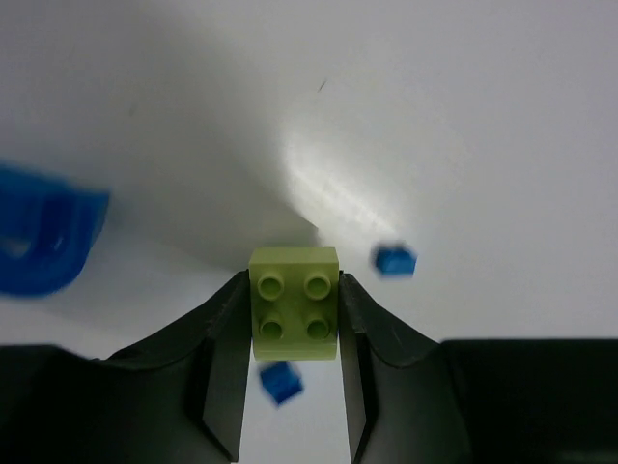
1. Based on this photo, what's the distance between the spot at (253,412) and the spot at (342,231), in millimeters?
Best guess: 100mm.
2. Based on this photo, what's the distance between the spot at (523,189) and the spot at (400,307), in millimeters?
Best guess: 80mm.
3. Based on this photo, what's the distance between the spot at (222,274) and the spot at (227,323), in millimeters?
Best guess: 58mm.
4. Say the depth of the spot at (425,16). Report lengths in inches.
5.4in from the camera.
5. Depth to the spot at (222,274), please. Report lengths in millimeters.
Close to 153mm.
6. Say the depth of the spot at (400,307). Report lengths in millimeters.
Around 183mm.
